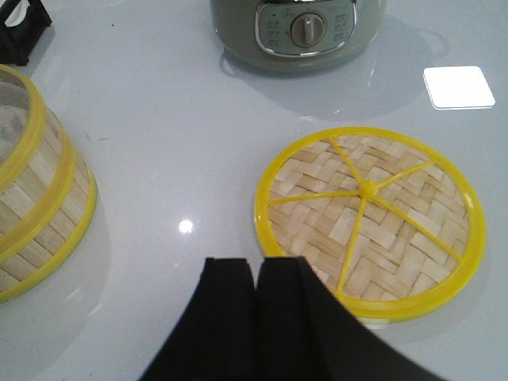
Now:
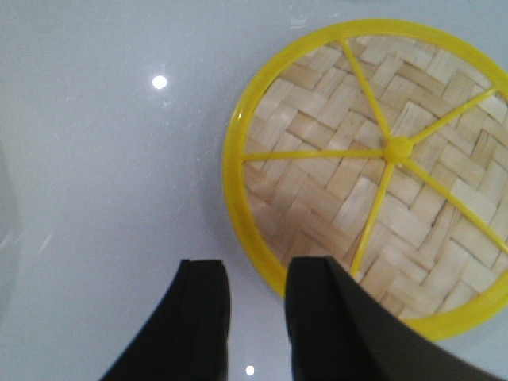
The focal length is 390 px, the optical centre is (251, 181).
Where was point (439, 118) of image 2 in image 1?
[394, 175]
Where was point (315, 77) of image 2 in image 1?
[313, 156]
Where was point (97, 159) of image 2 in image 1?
[168, 211]
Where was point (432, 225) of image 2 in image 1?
[396, 235]
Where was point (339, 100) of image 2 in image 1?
[329, 167]
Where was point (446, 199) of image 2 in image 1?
[404, 220]
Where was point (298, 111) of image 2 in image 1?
[303, 174]
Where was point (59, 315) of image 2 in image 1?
[132, 312]
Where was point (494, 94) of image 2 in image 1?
[433, 164]
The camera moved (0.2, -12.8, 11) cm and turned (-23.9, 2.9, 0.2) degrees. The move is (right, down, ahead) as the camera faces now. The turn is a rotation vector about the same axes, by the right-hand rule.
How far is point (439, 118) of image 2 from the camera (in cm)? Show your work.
Match in image 1: (394, 175)
Lens distortion: small
Without the rotation = (394, 175) rotated by (23.9, -2.9, -0.2) degrees = (384, 2)
Disparity in y = 2 − 118 = -116 px
Pixels from centre = 2 − 181 = -179 px
Depth = (focal length × move down − pixels from centre × move ahead) ÷ disparity = (390 × (-12.8) − (-179) × 11) ÷ (-116) = (-4992 − (-1969)) ÷ (-116) = -3023 ÷ (-116) = 26.1 cm
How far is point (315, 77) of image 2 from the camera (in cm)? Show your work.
Match in image 1: (313, 156)
Lens distortion: small
Without the rotation = (313, 156) rotated by (23.9, -2.9, -0.2) degrees = (299, -22)
Disparity in y = -22 − 77 = -99 px
Pixels from centre = -22 − 181 = -203 px
Depth = (focal length × move down − pixels from centre × move ahead) ÷ disparity = (390 × (-12.8) − (-203) × 11) ÷ (-99) = (-4992 − (-2233)) ÷ (-99) = -2759 ÷ (-99) = 27.9 cm
